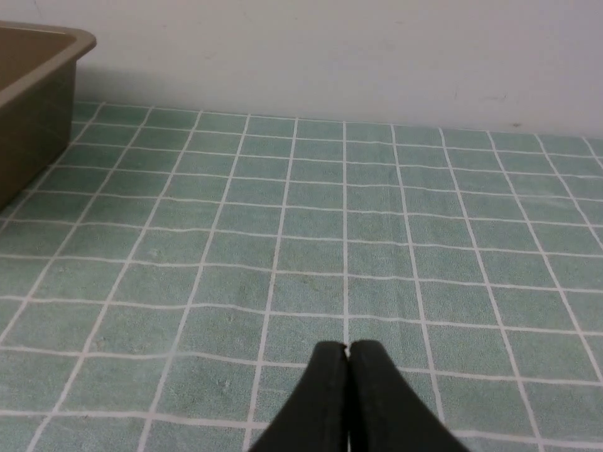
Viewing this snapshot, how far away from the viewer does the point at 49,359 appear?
31.7cm

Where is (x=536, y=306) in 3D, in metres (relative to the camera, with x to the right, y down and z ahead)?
(0.152, 0.052, 0.363)

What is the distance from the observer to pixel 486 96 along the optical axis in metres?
0.57

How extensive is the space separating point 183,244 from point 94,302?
75 millimetres

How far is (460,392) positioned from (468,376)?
1.3cm

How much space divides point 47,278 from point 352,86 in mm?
342

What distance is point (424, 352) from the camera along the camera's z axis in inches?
12.85

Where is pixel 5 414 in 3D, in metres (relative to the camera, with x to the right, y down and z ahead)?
(-0.145, 0.093, 0.287)

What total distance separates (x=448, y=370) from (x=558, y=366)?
0.214 ft

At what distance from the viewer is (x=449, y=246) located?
1.360 feet

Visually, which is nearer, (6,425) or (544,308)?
(6,425)

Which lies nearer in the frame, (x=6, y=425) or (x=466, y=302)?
(x=6, y=425)

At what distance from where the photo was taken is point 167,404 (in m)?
0.29

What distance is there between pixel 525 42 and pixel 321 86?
0.20 meters

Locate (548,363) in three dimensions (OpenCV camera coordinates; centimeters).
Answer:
(14.2, 8.0, 32.2)

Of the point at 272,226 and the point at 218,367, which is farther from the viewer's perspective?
the point at 272,226

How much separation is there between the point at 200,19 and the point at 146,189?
0.611 ft

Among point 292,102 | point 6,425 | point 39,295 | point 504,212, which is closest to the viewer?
point 6,425

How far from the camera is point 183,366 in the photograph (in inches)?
12.35

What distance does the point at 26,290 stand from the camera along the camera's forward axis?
0.36 m

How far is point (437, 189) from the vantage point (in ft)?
1.58

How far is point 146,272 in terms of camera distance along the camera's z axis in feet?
1.25

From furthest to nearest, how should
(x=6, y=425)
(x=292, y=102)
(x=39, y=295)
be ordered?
1. (x=292, y=102)
2. (x=39, y=295)
3. (x=6, y=425)
